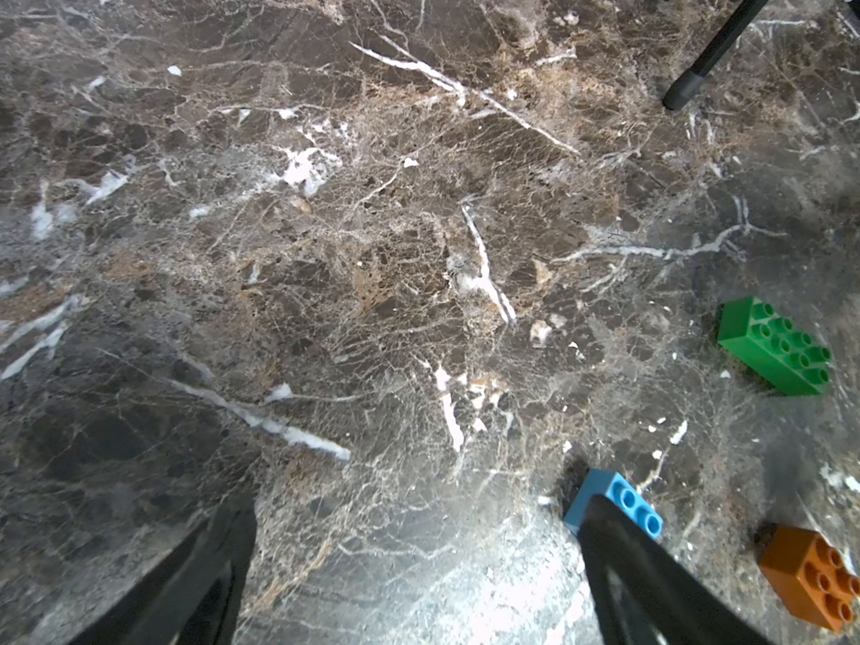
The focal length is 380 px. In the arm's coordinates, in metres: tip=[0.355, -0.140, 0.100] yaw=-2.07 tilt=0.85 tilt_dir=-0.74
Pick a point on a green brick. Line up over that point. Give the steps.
Green brick: at (761, 338)
Going straight down, the gripper lands at: (362, 482)
Gap right in the image ≈ 0.245 m
Gap up in the image ≈ 0.072 m
Image right, in the arm's axes = (cos(yaw), sin(yaw)) = (cos(-2.07), sin(-2.07)) = (-0.479, -0.878)
Image up, in the arm's axes = (-sin(yaw), cos(yaw)) = (0.878, -0.479)
Move = gap right * image right + gap up * image up = 0.245 * (-0.479, -0.878) + 0.072 * (0.878, -0.479) = (-0.054, -0.250) m
Target = tip + move = (0.355, -0.140) + (-0.054, -0.250) = (0.301, -0.390) m
Distance to move = sqrt((-0.054)^2 + (-0.250)^2) = 0.256 m
Lined up before moving (within 0.02 m)? 0.256 >= 0.02, so no
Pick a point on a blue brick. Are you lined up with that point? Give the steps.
Blue brick: at (604, 482)
Going straight down, the gripper lands at: (362, 482)
Gap right in the image ≈ 0.119 m
Gap up in the image ≈ -0.002 m
Image right, in the arm's axes = (cos(yaw), sin(yaw)) = (cos(-2.07), sin(-2.07)) = (-0.479, -0.878)
Image up, in the arm's axes = (-sin(yaw), cos(yaw)) = (0.878, -0.479)
Move = gap right * image right + gap up * image up = 0.119 * (-0.479, -0.878) + (-0.002) * (0.878, -0.479) = (-0.059, -0.104) m
Target = tip + move = (0.355, -0.140) + (-0.059, -0.104) = (0.296, -0.244) m
Distance to move = sqrt((-0.059)^2 + (-0.104)^2) = 0.120 m
Lined up (within 0.02 m)? 0.120 >= 0.02, so no
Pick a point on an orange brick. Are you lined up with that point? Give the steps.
Orange brick: at (805, 571)
Going straight down, the gripper lands at: (362, 482)
Gap right in the image ≈ 0.238 m
Gap up in the image ≈ -0.047 m
Image right, in the arm's axes = (cos(yaw), sin(yaw)) = (cos(-2.07), sin(-2.07)) = (-0.479, -0.878)
Image up, in the arm's axes = (-sin(yaw), cos(yaw)) = (0.878, -0.479)
Move = gap right * image right + gap up * image up = 0.238 * (-0.479, -0.878) + (-0.047) * (0.878, -0.479) = (-0.155, -0.186) m
Target = tip + move = (0.355, -0.140) + (-0.155, -0.186) = (0.200, -0.326) m
Distance to move = sqrt((-0.155)^2 + (-0.186)^2) = 0.242 m
Lined up (within 0.02 m)? 0.242 >= 0.02, so no
